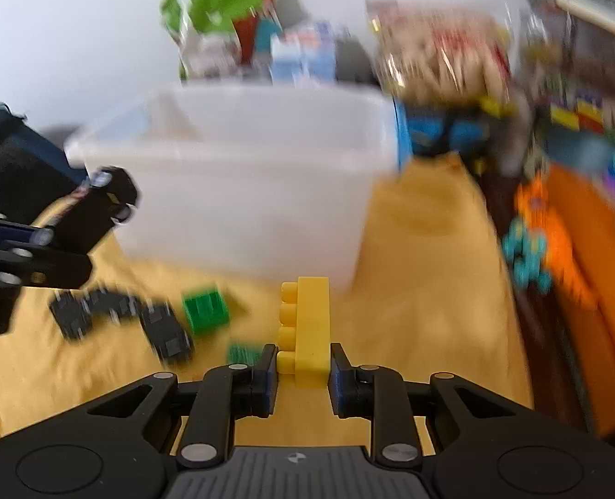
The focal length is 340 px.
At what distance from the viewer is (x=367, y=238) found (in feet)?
1.17

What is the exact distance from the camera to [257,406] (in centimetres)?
9.0

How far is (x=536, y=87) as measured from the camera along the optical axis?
410 millimetres

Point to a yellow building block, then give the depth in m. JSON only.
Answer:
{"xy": [306, 327], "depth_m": 0.131}

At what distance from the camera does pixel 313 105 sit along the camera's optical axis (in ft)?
1.12

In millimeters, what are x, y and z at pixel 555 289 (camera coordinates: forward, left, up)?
(323, -291, -41)

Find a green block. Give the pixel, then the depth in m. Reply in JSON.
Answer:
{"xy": [205, 308], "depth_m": 0.260}

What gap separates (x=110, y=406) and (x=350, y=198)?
0.618 ft

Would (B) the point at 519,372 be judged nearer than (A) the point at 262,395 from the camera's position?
No

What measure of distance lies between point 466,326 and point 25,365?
381 mm

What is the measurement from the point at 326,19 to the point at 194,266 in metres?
0.55

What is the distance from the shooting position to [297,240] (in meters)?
0.26

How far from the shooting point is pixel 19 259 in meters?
0.09

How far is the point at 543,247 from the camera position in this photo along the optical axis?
294 millimetres

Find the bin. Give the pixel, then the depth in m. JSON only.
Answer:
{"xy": [251, 193], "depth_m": 0.234}

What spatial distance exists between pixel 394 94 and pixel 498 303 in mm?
338

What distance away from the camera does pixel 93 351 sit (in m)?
0.23

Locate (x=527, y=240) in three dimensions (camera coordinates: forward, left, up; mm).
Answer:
(318, -239, 13)

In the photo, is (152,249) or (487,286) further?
(152,249)

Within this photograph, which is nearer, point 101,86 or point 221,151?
point 221,151
